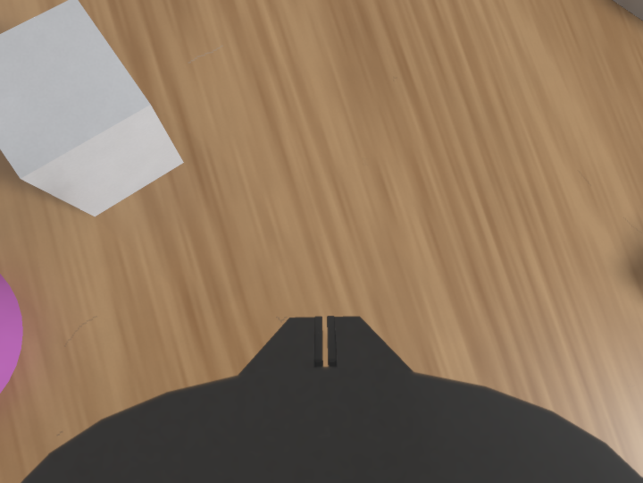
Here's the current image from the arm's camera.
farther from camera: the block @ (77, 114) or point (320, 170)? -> Point (320, 170) is farther.
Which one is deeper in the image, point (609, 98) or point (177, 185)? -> Point (609, 98) is more distant.
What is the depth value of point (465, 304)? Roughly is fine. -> Approximately 19 centimeters.
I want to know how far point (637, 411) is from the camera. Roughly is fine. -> 19 centimeters.
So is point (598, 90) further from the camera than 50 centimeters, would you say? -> no
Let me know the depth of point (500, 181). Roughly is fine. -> That's 20 centimeters.
